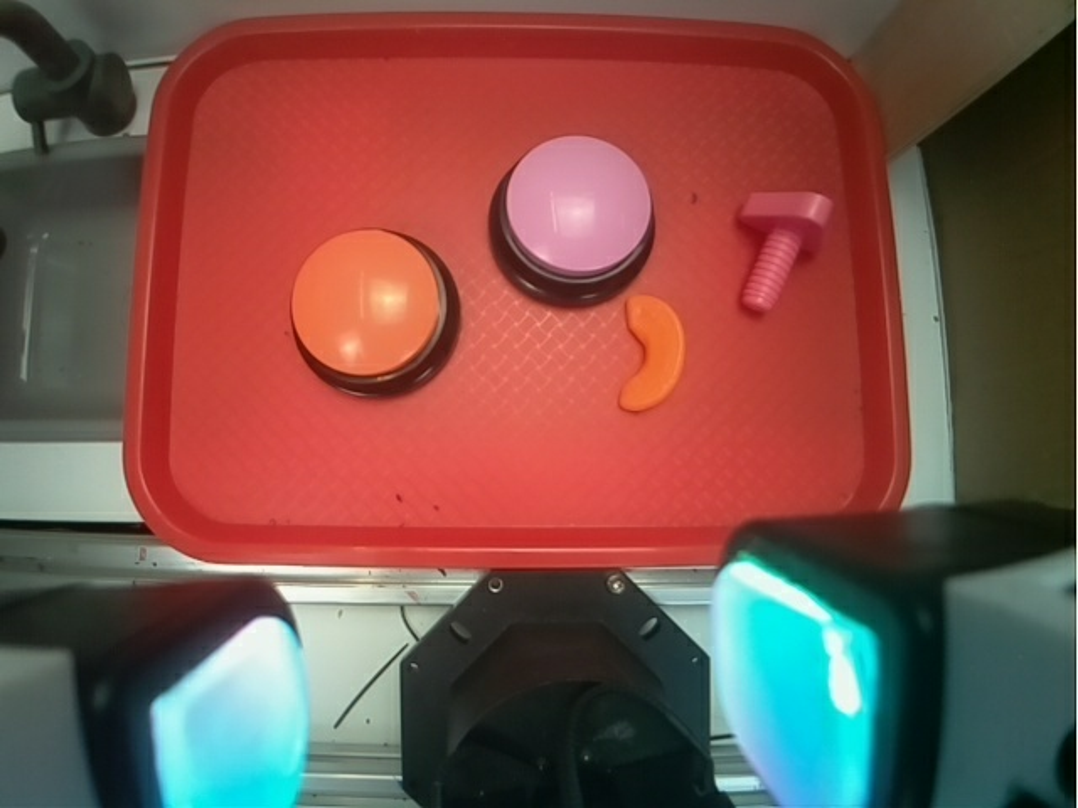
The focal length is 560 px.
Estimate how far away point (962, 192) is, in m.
0.292
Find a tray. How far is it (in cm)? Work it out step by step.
Position in the image: (506, 489)
Edge pixels: (135, 291), (896, 291)
Size in the image = 896 − 135 = 761 px
Actual size ≈ 41.1 cm
Depth = focal length × actual size ÷ size in the image = 560 × 41.1 ÷ 761 = 30.2 cm
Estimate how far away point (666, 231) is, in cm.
30.8
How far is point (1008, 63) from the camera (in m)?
0.218
